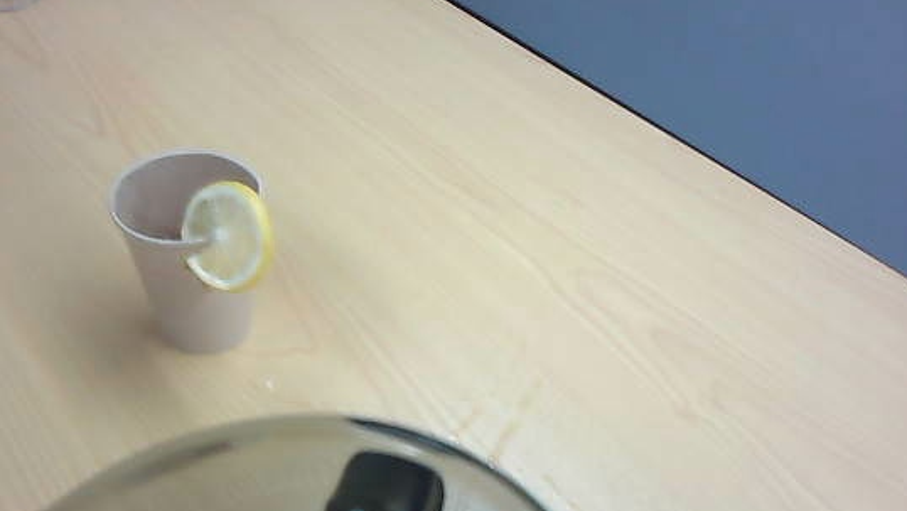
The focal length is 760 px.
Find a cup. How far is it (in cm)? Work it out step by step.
Location: (198, 317)
Opposite edges: (184, 150), (184, 349)
Size in the image = 349 - 150 = 199 px
True size ~ 10.9 cm
Distance = focal length * true size / size in the image = 760 * 10.9 / 199 = 41.6 cm
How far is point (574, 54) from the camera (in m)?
0.685
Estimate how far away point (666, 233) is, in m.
0.551
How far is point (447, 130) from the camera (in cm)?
61.7
